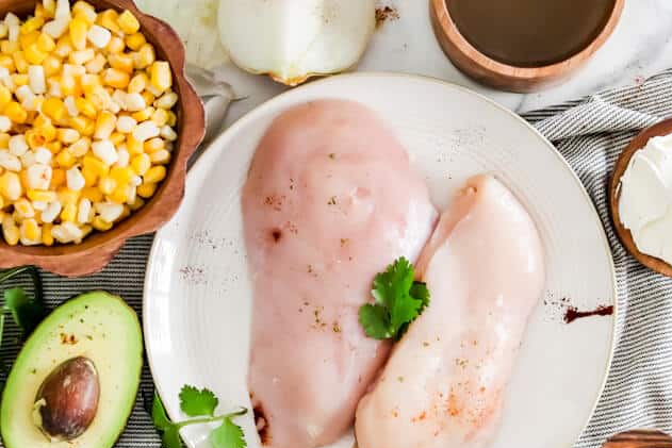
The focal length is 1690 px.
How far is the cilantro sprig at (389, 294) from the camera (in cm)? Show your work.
Endpoints: (415, 273), (364, 333)
Real size ~ 3.8 cm
Size in the image = sqrt((415 - 364)**2 + (333 - 273)**2) = 79 px
Distance = focal length * real size / size in the image = 1690 * 3.8 / 79 = 81.3 cm
